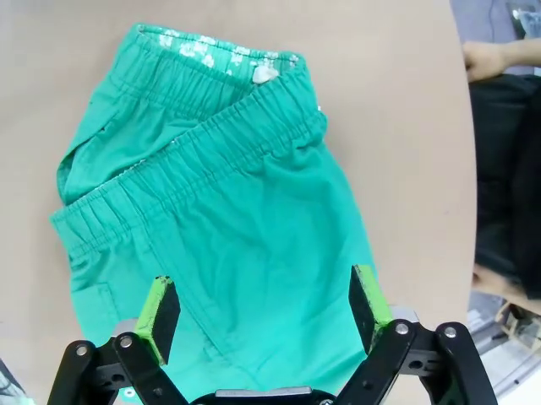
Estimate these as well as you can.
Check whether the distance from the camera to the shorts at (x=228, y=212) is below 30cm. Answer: Yes
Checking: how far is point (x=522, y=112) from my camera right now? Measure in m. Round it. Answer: I'd estimate 0.31m.
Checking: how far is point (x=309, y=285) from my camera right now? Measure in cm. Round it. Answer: Maybe 23cm.
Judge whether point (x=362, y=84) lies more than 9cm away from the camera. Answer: Yes
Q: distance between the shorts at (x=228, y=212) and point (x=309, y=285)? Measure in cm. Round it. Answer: That's roughly 9cm.
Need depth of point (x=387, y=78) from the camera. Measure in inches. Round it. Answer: Approximately 9in.
